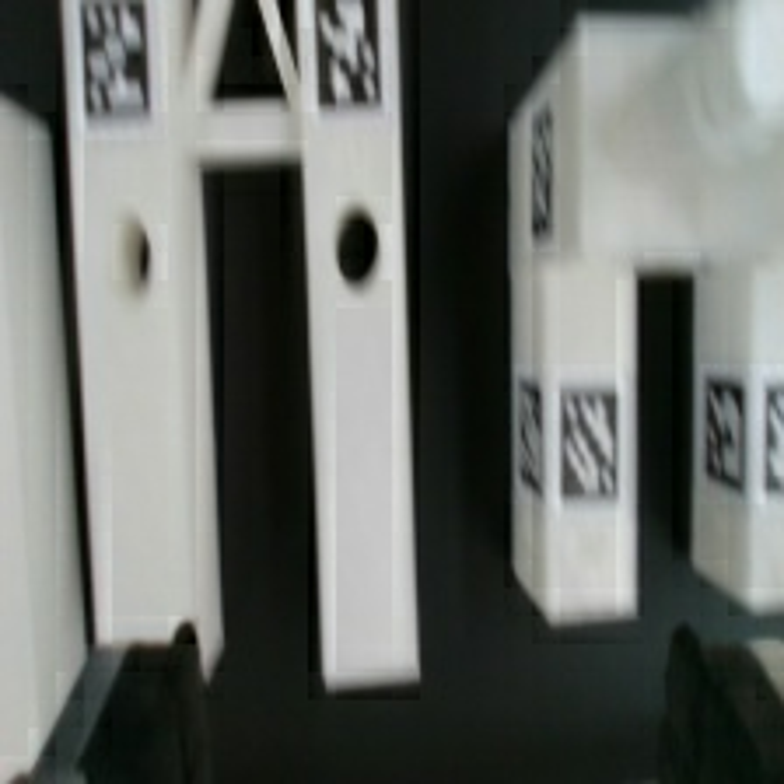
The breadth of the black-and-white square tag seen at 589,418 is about 1.8 cm.
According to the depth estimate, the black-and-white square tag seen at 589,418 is 17.3 cm from the camera.
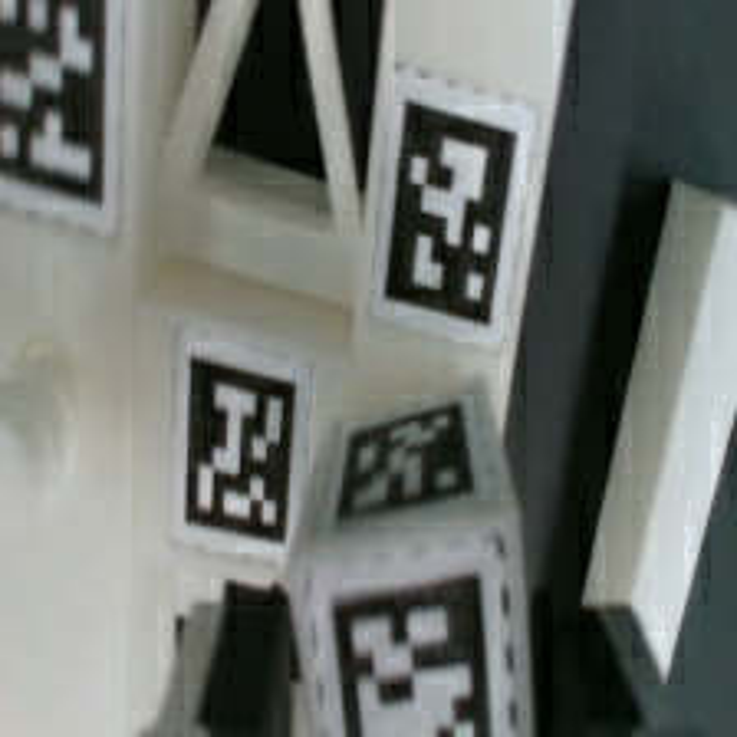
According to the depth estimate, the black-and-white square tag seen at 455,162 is 9.1 cm from the camera.
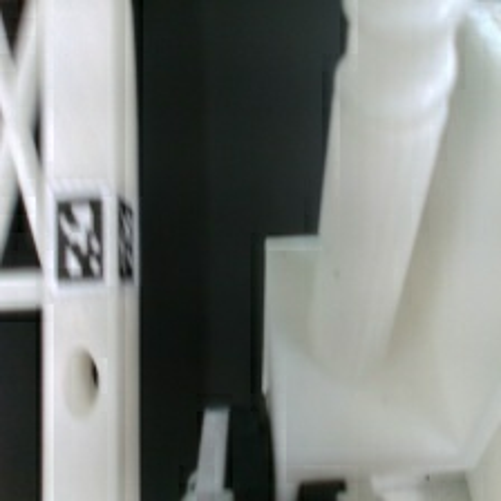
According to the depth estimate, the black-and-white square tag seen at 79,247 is 14.7 cm from the camera.
